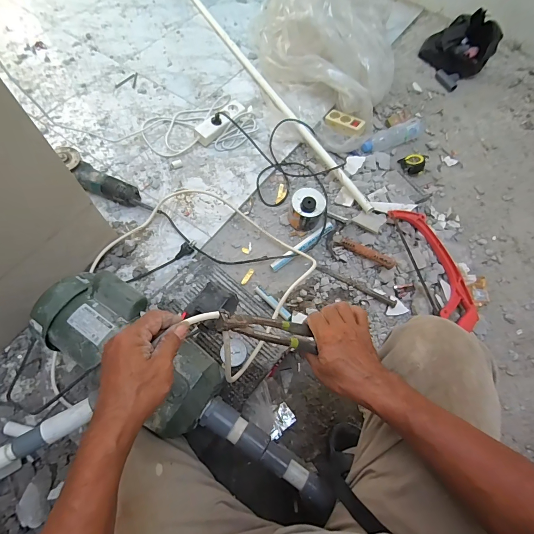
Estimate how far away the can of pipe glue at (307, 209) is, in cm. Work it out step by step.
Edge pixels: (307, 187), (307, 231)
Actual size ≈ 12.9 cm
Size in pixels = 231 - 187 = 44 px
Focal length ≈ 320 px
Depth = focal length × actual size / size in pixels = 320 × 12.9 / 44 = 93.8 cm
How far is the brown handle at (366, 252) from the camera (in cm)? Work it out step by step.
Edge pixels: (340, 239), (396, 266)
Actual size ≈ 17.4 cm
Size in pixels = √((396 - 340)² + (266 - 239)²) = 62 px
Depth = focal length × actual size / size in pixels = 320 × 17.4 / 62 = 89.8 cm
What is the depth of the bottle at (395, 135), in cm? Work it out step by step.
Edge pixels: (359, 149), (422, 125)
Actual size ≈ 23.9 cm
Size in pixels = √((422 - 359)² + (149 - 125)²) = 67 px
Depth = focal length × actual size / size in pixels = 320 × 23.9 / 67 = 114.1 cm
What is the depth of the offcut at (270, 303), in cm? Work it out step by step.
Edge pixels: (255, 287), (290, 320)
Actual size ≈ 13.4 cm
Size in pixels = √((290 - 255)² + (320 - 287)²) = 48 px
Depth = focal length × actual size / size in pixels = 320 × 13.4 / 48 = 89.3 cm
